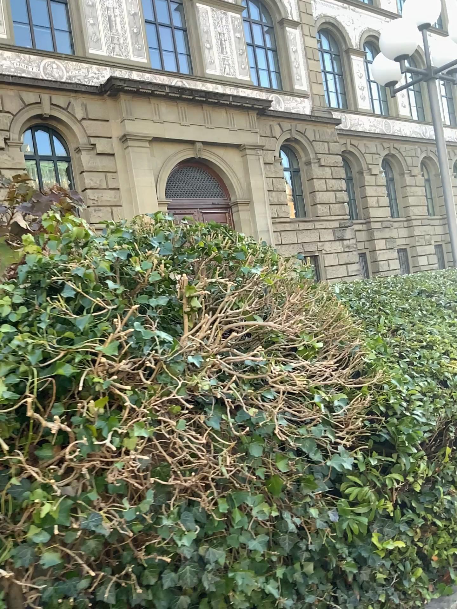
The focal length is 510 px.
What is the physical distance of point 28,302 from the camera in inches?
79.4

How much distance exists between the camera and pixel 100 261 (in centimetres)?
205

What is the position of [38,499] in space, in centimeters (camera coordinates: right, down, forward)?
(-57, 61, 151)

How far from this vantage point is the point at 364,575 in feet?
7.10

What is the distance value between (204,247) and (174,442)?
38.7 inches

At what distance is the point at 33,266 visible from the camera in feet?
6.63

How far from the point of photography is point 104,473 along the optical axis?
5.45ft

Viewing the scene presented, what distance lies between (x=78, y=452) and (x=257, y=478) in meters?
0.67

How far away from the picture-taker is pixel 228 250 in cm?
252

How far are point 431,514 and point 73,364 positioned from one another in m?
1.90

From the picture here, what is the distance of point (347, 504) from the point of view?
7.34 feet

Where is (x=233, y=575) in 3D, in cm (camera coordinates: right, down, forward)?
(2, 98, 178)

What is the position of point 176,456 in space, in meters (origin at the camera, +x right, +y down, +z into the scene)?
(-0.18, 0.56, 1.77)

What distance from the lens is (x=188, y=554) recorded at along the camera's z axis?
1671mm

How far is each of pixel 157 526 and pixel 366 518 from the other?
39.8 inches

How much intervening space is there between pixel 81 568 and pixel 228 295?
45.8 inches

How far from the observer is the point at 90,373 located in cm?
179

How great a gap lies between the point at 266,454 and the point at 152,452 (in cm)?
47
